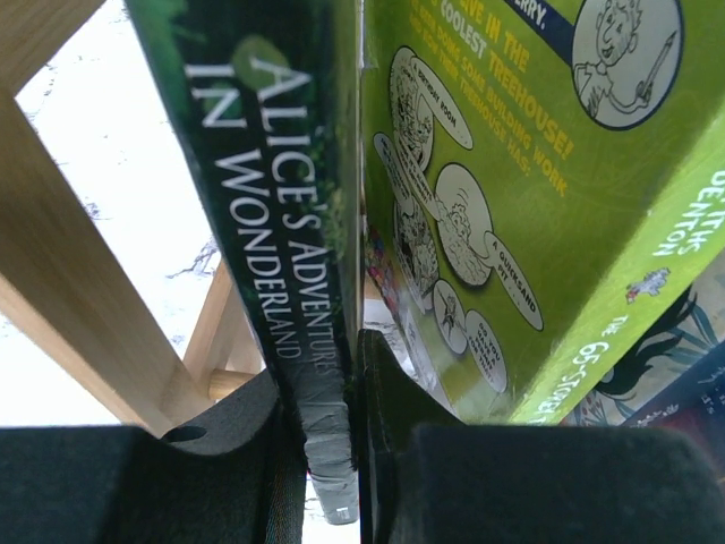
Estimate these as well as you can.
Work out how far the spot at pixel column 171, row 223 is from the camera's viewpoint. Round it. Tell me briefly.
Looks like 0.32 m.

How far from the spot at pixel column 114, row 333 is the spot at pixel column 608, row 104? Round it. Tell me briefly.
I'd say 0.14 m.

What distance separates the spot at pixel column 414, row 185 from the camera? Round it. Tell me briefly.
Its depth is about 0.17 m.

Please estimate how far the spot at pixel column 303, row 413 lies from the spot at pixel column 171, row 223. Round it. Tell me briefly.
About 0.26 m, straight-line.

